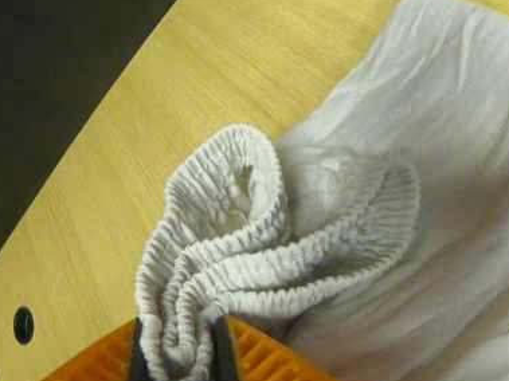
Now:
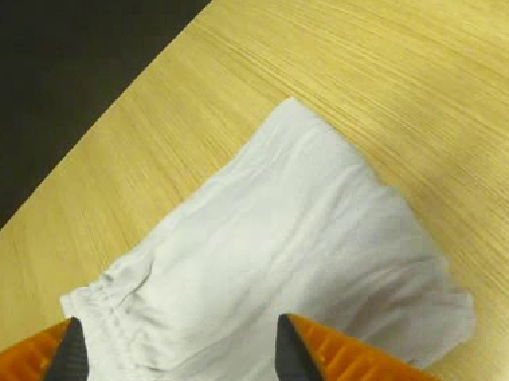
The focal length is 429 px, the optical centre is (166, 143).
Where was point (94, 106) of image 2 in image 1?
[133, 33]
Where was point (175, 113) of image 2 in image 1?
[244, 22]
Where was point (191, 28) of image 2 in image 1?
out of view
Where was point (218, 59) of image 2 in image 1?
out of view
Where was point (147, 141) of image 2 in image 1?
[213, 61]
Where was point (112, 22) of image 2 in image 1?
out of view
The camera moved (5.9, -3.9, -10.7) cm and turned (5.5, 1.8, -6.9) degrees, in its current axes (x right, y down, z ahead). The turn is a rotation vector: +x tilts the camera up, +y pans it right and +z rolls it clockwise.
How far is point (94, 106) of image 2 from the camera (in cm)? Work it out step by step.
Same point in image 1: (133, 33)
Lens distortion: too large to triangulate
Estimated depth: about 55.9 cm
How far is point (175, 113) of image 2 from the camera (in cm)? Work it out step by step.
Same point in image 1: (244, 22)
Lens distortion: too large to triangulate
Estimated depth: about 48.1 cm
